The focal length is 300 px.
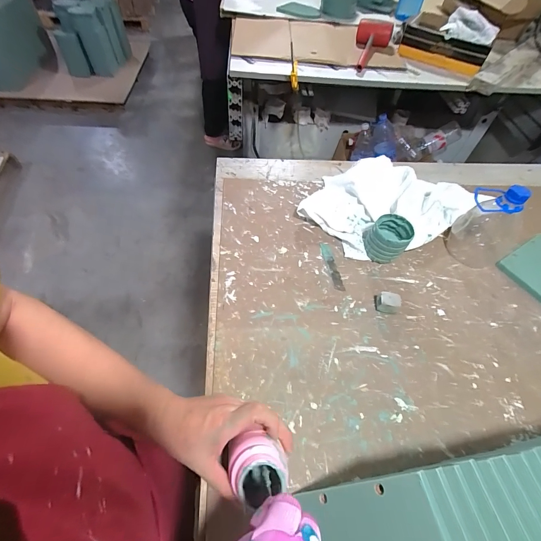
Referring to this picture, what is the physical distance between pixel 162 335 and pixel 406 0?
196.6cm

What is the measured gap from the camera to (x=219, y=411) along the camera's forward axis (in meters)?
0.31

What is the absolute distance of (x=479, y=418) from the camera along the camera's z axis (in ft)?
1.30

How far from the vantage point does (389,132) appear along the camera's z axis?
4.489 feet

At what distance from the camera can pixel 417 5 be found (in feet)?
4.89

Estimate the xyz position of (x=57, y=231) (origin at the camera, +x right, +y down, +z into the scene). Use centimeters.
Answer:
(-128.1, -23.5, 181.1)

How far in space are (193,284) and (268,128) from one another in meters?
0.90

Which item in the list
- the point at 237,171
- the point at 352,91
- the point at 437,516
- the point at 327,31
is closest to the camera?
the point at 437,516

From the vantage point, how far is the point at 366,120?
1449 mm

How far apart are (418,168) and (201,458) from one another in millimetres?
747

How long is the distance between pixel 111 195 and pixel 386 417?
2.26 meters

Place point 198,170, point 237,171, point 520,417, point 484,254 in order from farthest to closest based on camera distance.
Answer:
point 198,170 → point 237,171 → point 484,254 → point 520,417

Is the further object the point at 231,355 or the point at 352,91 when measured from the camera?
the point at 352,91

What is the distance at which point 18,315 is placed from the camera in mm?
289

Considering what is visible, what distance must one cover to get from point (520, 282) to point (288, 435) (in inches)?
19.52

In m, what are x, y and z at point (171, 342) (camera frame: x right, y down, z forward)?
(-0.451, 0.327, 1.372)

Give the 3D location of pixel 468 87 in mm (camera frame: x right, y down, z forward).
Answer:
(674, -624, 1025)

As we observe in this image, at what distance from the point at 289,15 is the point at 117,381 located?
1569 mm

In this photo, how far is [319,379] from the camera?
16.06 inches

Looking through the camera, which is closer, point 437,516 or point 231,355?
point 437,516

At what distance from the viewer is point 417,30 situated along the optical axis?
104.6 cm

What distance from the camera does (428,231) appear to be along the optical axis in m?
0.55
